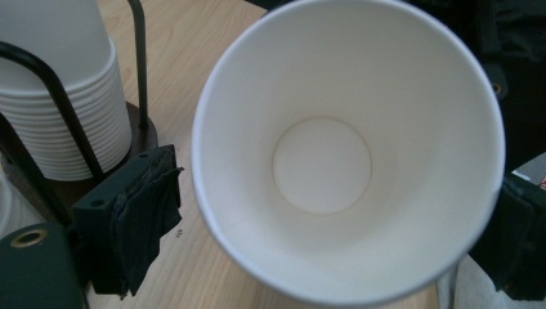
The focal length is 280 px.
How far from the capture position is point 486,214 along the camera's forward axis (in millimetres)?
67

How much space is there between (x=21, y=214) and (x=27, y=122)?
0.168 ft

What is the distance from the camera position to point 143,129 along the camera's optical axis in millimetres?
247

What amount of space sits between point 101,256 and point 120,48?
32.2cm

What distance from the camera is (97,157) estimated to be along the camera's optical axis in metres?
0.20

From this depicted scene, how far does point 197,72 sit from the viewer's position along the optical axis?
1.076ft

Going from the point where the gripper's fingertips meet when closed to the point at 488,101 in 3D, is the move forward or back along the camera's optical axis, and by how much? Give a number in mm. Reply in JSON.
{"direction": "back", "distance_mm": 38}

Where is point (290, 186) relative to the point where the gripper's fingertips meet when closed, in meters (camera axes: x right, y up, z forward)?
(-0.002, -0.006, 0.005)

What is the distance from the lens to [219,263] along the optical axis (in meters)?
0.21

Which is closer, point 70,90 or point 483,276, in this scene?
point 70,90

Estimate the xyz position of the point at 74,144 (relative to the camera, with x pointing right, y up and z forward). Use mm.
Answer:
(-126, 6, 176)

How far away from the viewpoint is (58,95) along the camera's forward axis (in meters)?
0.13

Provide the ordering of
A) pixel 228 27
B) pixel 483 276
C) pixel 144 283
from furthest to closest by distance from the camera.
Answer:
pixel 228 27, pixel 483 276, pixel 144 283

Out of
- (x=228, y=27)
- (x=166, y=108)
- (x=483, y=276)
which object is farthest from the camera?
(x=228, y=27)

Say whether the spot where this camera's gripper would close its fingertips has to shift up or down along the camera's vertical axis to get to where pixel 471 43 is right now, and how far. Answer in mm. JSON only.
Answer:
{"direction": "up", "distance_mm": 61}

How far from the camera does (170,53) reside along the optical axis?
33.6 centimetres

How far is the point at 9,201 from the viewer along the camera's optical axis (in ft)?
0.42

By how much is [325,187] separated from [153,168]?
2.62 inches

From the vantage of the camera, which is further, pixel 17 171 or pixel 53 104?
pixel 17 171

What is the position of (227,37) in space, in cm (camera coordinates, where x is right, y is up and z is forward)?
(-6.4, 16.2, 38.8)

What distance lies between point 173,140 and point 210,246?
10.6 centimetres

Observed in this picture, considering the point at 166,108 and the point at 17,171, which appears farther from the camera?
the point at 166,108

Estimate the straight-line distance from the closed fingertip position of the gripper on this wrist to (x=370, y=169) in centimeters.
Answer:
2.9

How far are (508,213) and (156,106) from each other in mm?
284

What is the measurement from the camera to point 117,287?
6.7 centimetres

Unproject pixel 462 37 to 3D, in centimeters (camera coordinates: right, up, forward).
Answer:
(9.2, 5.7, 13.5)
